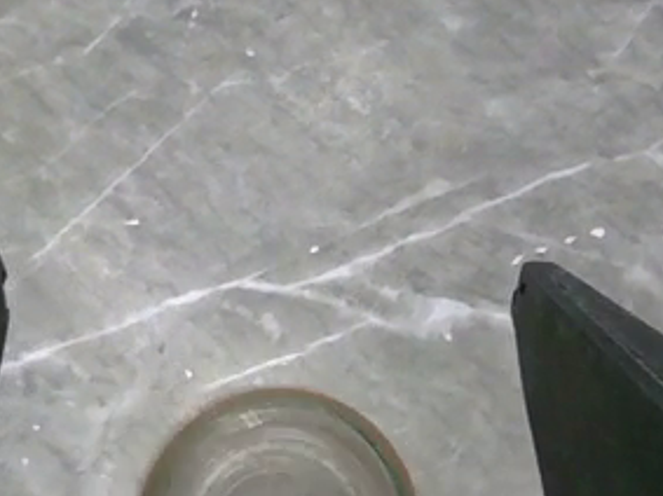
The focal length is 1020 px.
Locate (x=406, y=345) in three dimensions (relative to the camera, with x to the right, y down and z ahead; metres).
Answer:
(0.024, 0.031, 0.333)

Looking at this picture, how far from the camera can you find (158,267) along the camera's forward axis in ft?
1.113

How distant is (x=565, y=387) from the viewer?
0.414 feet

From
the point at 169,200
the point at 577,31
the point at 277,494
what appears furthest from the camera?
the point at 577,31

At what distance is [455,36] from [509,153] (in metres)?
0.049

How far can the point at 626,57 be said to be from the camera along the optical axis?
36.7 cm

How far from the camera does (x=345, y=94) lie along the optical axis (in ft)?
1.184

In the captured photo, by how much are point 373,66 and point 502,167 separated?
2.32 inches

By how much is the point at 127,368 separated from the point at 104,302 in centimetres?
2.3

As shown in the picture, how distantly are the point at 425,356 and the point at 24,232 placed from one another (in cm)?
14.0

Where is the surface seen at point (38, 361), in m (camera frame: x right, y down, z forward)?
(-0.095, 0.036, 0.329)

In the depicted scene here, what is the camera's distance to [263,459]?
321 mm

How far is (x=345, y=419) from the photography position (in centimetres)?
32.4

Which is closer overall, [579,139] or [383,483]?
[383,483]

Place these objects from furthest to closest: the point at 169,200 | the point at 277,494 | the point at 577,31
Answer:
the point at 577,31, the point at 169,200, the point at 277,494

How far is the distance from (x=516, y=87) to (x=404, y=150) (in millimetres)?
48

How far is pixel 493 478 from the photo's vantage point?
1.050ft

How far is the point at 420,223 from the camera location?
0.346 metres

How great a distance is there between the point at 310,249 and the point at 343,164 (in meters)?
0.033

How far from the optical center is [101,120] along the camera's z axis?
35.6 centimetres

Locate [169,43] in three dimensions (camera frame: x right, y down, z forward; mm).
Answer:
(-60, -75, 366)

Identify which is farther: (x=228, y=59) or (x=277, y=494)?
(x=228, y=59)

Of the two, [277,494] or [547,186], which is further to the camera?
[547,186]
